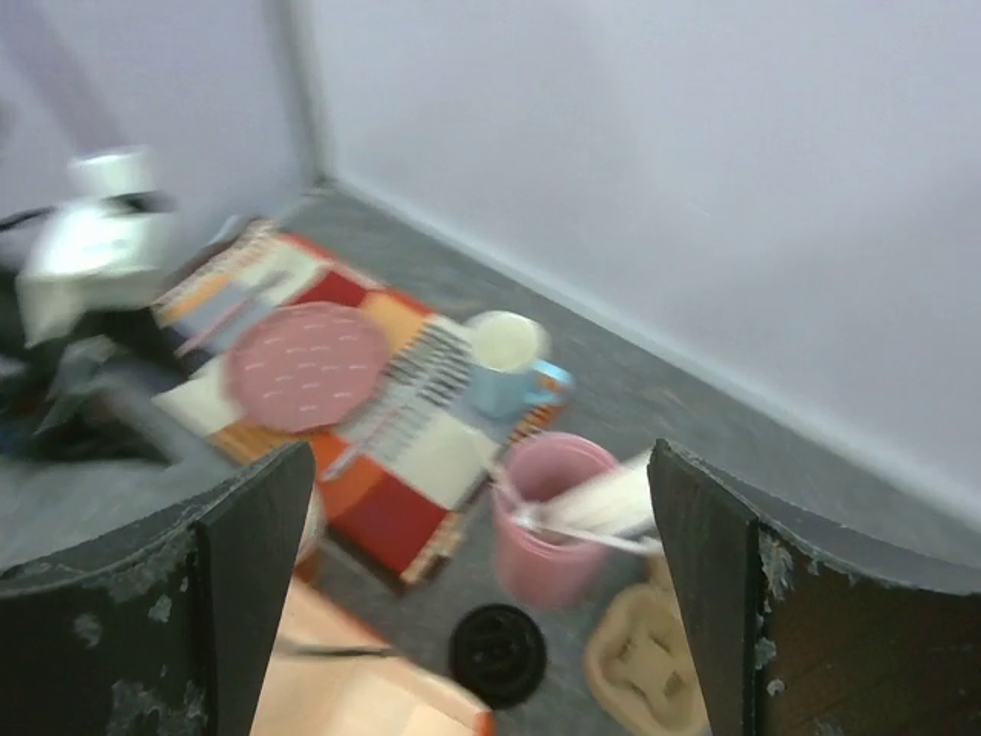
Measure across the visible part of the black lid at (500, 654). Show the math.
True size ≈ 8.5 cm
Edge pixels: (460, 624), (538, 683)
Size in pixels = √((538 - 460)² + (683 - 624)²) = 98 px
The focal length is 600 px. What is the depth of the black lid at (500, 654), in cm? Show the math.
Distance = focal length · true size / size in pixels = 600 · 8.5 / 98 = 52.0 cm
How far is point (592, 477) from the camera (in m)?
0.531
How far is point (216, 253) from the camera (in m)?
0.868
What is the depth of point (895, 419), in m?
0.663
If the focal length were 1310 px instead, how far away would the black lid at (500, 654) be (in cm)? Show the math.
Distance = focal length · true size / size in pixels = 1310 · 8.5 / 98 = 113.6 cm
